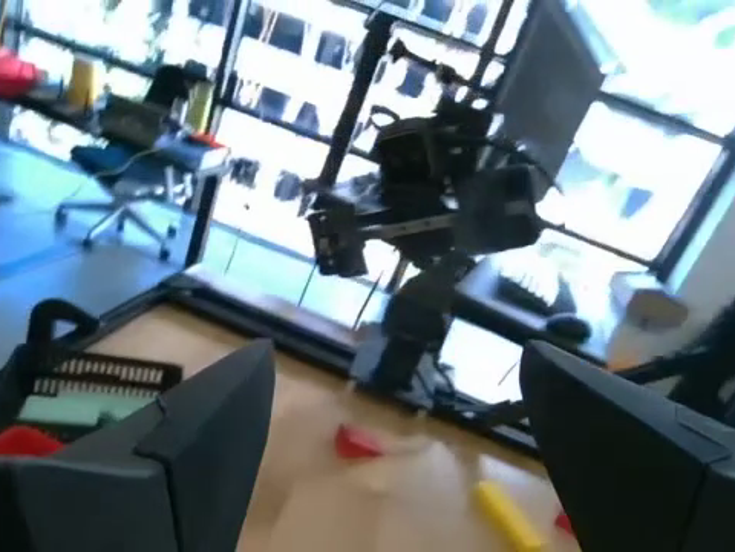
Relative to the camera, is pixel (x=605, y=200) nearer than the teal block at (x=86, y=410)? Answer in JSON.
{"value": false}

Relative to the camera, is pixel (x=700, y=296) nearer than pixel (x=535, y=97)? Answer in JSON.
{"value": false}

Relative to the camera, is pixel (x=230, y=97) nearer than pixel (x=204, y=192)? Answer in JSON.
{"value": false}

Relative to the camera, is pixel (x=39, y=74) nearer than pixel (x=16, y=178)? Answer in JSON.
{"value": true}

